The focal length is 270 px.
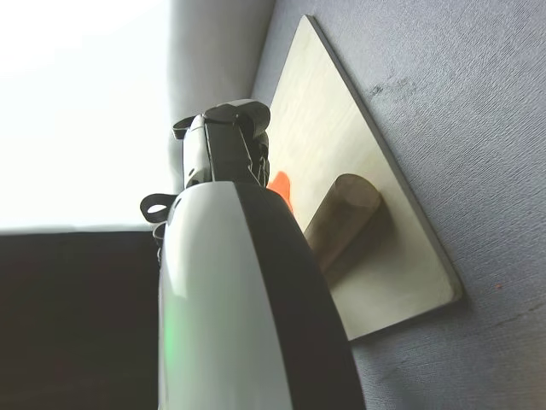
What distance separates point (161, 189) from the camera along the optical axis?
47.6 cm

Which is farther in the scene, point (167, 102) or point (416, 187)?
point (167, 102)

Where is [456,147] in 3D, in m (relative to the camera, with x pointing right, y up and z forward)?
(0.074, 0.034, 0.113)

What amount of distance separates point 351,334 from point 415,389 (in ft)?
0.156

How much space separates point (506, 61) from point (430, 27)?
0.139 feet

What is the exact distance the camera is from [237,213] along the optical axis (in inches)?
2.74

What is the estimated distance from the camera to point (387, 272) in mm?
146

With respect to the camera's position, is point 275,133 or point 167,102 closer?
point 275,133

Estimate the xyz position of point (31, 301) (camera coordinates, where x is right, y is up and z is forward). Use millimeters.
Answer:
(-501, -147, 512)

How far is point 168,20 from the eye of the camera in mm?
272

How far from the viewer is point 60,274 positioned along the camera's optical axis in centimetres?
52.7

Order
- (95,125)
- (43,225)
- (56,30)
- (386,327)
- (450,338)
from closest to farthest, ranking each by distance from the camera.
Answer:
(450,338), (386,327), (56,30), (95,125), (43,225)

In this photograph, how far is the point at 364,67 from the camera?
0.160m

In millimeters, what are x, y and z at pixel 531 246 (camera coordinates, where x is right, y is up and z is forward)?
(87, -7, 91)

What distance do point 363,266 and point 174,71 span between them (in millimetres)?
315

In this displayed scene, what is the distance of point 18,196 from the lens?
424mm

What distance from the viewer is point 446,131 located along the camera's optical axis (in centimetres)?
11.7

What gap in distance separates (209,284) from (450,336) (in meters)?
0.117

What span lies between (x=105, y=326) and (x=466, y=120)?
675 millimetres

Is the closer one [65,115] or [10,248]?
[65,115]

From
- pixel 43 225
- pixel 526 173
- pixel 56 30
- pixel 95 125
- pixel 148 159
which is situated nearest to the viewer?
pixel 526 173

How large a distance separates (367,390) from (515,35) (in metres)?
0.199

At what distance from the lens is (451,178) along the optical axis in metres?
0.116
